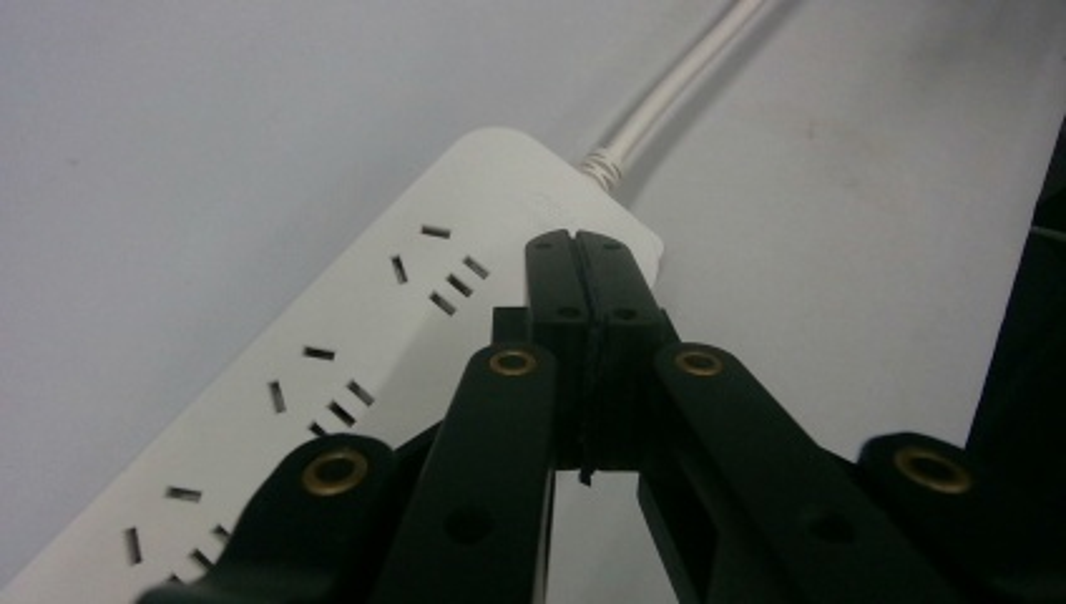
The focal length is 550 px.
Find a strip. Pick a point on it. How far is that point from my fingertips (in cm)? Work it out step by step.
Where the fingertips would meet: pixel (557, 278), depth ≈ 10.8 cm
Strip: pixel (378, 328), depth ≈ 13.6 cm
Forward = object depth - fingertip depth = 13.6 - 10.8 = 2.8 cm
Right of the fingertips ≈ -4.3 cm
Down from the fingertips ≈ 1.1 cm
Total distance = sqrt(forward^2 + right^2 + down^2) = sqrt(2.8^2 + (-4.3)^2 + 1.1^2) = 5.2 cm
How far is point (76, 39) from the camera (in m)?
0.186
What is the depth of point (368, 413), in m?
0.130
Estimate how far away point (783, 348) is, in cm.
17.6
